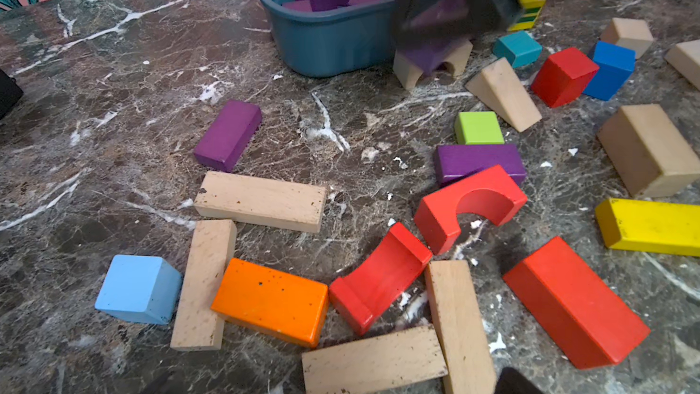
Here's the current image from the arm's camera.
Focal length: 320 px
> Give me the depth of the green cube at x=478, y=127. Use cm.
24.9 centimetres
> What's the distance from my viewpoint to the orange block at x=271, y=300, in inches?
6.8 inches
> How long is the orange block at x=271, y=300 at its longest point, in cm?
6.1 centimetres
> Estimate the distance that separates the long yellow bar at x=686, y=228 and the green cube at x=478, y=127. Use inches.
5.6 inches
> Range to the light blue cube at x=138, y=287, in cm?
17.7 centimetres
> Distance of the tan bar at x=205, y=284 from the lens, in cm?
19.4 centimetres
